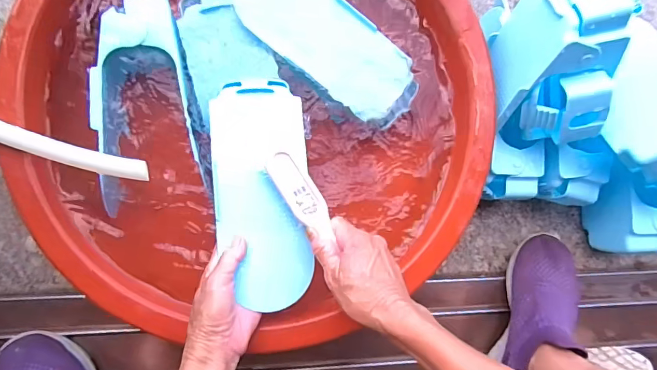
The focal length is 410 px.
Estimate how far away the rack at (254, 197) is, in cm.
44.9
